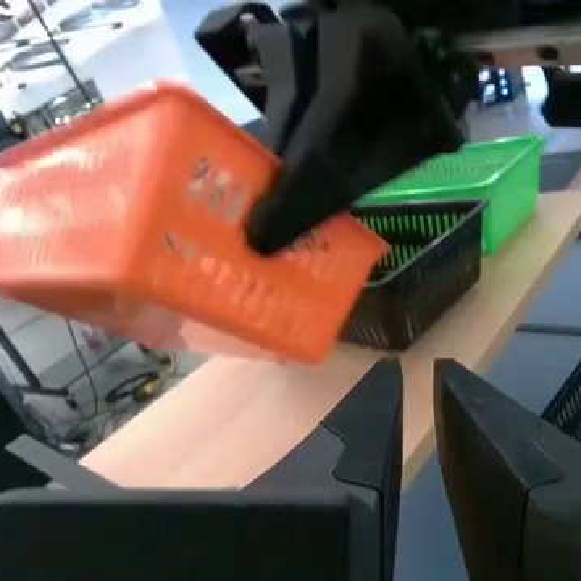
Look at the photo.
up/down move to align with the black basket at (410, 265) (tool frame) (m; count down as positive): 0.026
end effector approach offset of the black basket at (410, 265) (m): 0.177
